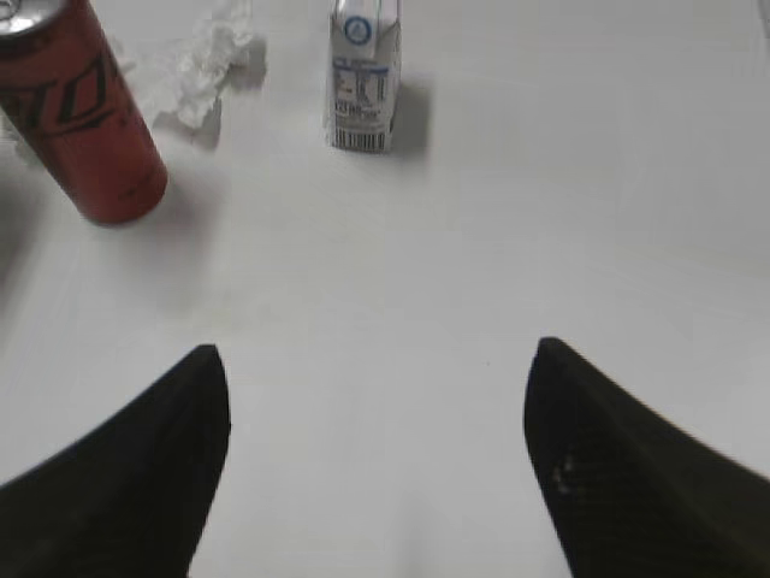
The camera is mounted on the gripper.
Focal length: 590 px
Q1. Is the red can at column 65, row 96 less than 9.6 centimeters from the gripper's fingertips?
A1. no

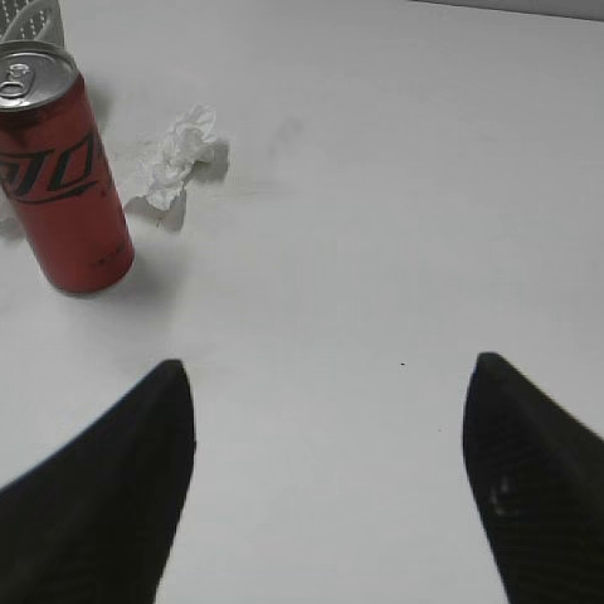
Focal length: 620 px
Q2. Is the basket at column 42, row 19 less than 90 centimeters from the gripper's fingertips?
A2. yes

